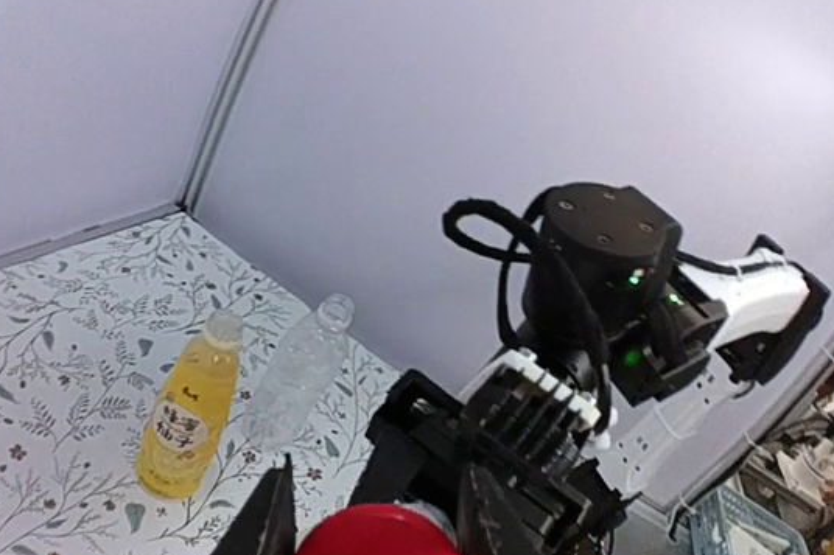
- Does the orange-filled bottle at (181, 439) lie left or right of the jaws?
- Left.
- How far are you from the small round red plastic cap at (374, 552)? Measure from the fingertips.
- roughly 2.0 cm
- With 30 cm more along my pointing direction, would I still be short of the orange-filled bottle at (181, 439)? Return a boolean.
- false
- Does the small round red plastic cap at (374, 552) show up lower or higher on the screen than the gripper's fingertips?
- Lower.
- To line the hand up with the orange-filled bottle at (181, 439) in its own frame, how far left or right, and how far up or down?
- 15.8 cm left / 23.8 cm down.
